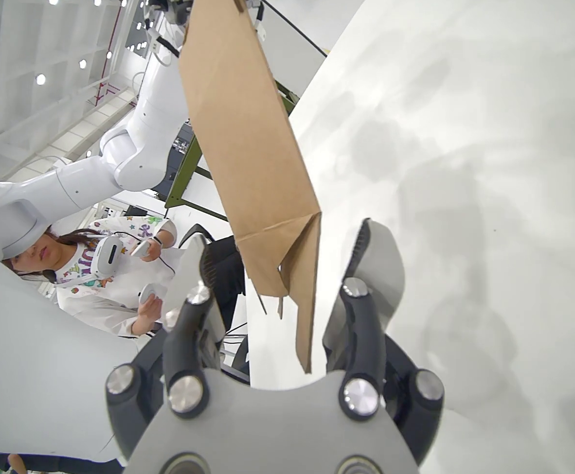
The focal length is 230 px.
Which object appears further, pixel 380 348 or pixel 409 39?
pixel 409 39

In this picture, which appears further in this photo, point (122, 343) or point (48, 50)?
point (48, 50)

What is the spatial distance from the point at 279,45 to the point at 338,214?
1369mm

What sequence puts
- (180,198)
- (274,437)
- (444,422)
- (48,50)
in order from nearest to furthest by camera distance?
(274,437) < (444,422) < (180,198) < (48,50)

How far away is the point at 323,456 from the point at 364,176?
31.0 centimetres

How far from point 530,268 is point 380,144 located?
0.718 ft

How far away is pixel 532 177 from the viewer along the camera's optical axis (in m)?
0.16

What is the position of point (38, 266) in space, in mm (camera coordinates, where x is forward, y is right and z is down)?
(696, -808, 96)

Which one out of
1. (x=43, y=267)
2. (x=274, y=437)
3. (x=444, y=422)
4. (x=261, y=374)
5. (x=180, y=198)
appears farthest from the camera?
(x=180, y=198)

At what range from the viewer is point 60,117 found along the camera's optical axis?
4434 millimetres

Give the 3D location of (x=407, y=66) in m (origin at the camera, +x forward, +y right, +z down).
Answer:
(0.297, 0.165, -0.234)

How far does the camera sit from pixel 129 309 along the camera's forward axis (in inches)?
33.70

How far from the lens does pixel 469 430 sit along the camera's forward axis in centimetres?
14.8

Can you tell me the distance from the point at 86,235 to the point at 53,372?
0.71 metres

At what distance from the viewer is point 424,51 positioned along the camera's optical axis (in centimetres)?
27.7

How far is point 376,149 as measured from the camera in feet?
1.00

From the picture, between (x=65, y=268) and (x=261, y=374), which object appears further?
(x=65, y=268)

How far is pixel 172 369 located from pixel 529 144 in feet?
0.86

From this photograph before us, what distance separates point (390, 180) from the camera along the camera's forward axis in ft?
0.89

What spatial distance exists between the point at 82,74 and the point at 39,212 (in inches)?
271.29

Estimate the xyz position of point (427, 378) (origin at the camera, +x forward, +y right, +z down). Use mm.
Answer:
(69, 43, 43)

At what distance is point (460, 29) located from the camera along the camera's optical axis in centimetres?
23.7

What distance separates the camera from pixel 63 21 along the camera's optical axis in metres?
3.52
